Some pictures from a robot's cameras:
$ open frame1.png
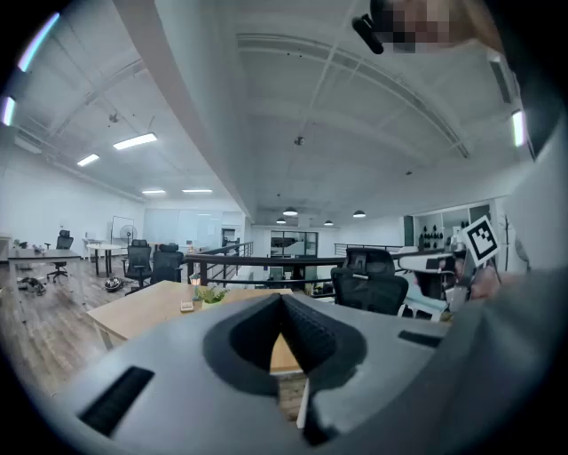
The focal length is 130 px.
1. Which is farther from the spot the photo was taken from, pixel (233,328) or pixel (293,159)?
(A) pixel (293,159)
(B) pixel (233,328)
A
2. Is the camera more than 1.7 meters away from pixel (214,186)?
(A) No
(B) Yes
B
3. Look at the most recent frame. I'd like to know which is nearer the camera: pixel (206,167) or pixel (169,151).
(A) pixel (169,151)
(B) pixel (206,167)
A
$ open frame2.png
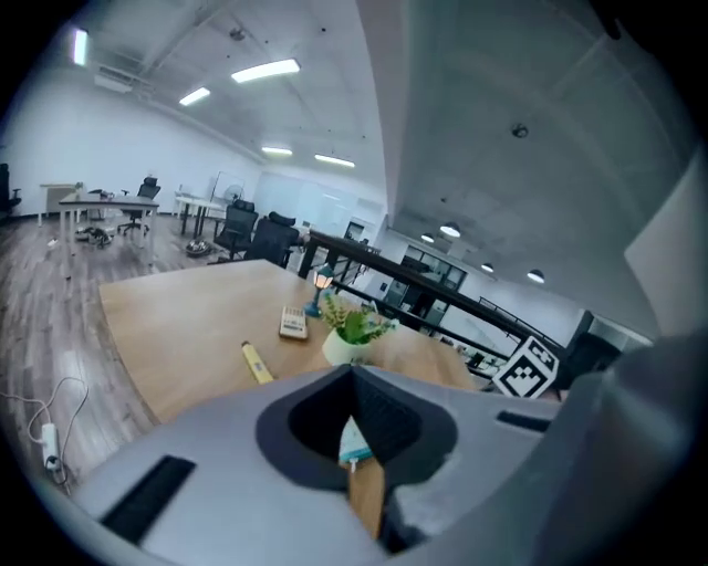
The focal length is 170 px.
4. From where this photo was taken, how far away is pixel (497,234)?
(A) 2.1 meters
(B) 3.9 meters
B
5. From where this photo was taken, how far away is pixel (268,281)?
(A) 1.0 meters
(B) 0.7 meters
B
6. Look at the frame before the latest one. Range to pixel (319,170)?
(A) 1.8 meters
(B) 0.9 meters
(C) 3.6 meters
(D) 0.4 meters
C
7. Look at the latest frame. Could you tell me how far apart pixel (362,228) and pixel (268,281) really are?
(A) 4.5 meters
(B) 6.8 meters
A
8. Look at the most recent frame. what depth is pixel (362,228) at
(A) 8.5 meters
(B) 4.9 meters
B
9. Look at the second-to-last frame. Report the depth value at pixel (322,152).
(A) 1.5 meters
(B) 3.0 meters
B
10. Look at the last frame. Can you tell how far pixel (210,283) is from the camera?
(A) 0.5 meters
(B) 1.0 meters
A
